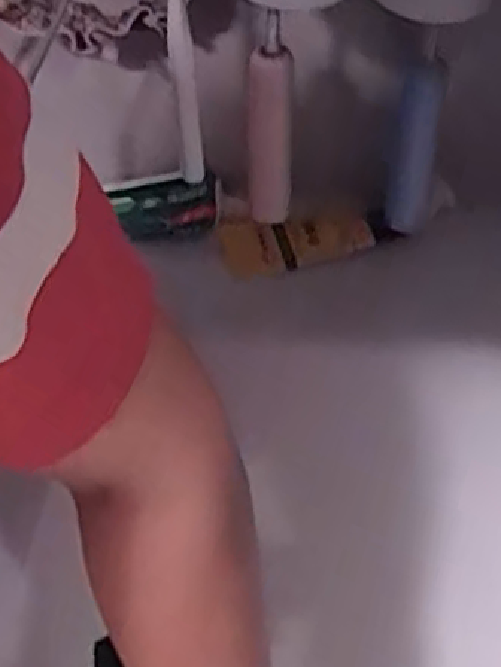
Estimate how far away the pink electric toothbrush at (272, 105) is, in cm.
60.2
